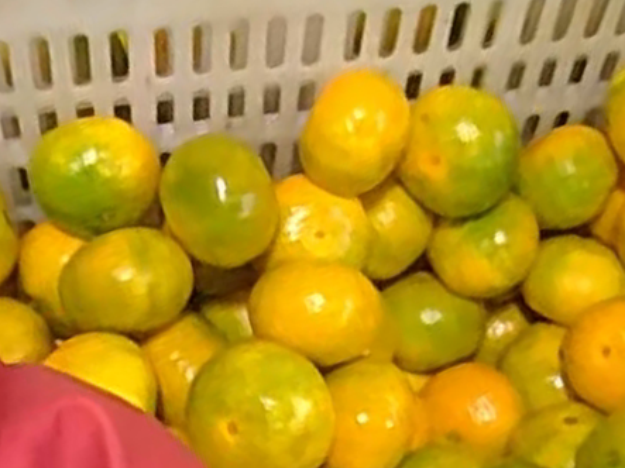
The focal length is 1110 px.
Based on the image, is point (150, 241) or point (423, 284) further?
point (423, 284)

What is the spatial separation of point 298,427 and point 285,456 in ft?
0.05

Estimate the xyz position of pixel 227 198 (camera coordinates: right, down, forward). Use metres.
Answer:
(-0.041, -0.017, 0.535)

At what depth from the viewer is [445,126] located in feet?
1.93

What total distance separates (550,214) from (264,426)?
237mm

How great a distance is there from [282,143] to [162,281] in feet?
0.46

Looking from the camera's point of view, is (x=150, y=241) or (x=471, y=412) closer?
(x=150, y=241)

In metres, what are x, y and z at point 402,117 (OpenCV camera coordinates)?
(0.047, -0.061, 0.579)

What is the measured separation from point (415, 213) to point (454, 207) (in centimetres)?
2.6

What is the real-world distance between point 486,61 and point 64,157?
9.39 inches

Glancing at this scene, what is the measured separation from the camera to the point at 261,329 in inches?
20.90

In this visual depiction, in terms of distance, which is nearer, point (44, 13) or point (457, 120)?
point (44, 13)

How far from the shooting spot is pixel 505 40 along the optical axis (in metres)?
0.61

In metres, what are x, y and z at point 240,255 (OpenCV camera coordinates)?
(-0.036, 0.011, 0.552)

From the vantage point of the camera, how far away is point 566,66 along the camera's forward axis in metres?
0.65

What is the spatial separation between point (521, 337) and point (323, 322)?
0.18 meters

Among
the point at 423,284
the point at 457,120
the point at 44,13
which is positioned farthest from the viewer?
the point at 423,284

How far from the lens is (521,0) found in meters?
0.60

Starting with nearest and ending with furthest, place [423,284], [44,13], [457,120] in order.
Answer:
1. [44,13]
2. [457,120]
3. [423,284]

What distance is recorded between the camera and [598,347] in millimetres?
590

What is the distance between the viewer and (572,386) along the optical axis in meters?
0.61

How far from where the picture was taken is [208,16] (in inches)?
21.57

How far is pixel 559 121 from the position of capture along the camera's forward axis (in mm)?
670
